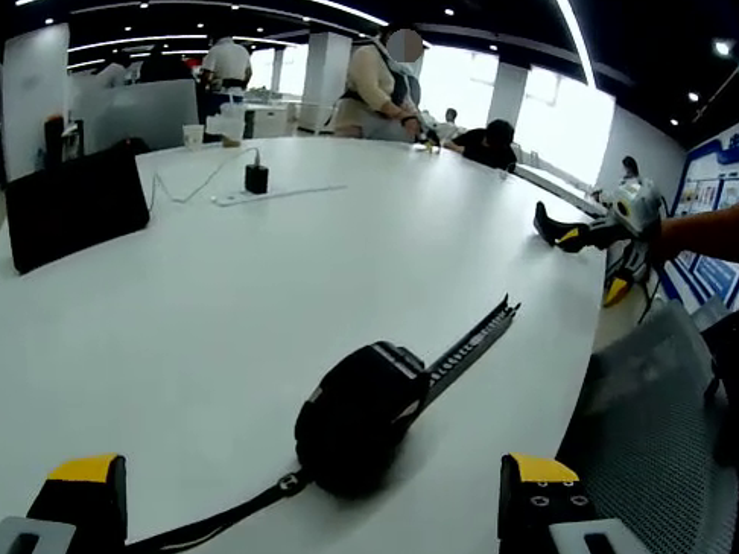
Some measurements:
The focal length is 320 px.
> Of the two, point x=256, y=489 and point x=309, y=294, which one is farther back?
Point x=309, y=294 lies farther out.
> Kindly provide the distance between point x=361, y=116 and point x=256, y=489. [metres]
The distance is about 1.710 m.
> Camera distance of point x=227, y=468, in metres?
I'd estimate 0.165 m.
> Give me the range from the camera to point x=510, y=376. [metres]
Approximately 0.303 m.
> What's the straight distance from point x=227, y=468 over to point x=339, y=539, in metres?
Somewhere around 0.086 m.
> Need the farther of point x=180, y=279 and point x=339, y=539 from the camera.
Farther: point x=180, y=279
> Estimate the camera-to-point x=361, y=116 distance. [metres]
I'd say 1.558 m.
